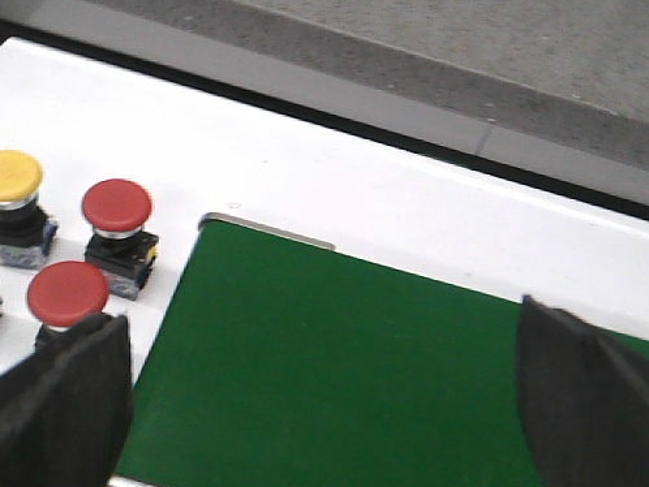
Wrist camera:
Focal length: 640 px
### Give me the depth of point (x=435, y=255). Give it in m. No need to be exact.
0.48 m

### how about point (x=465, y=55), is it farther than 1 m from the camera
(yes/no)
No

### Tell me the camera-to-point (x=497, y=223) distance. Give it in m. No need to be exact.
0.52 m

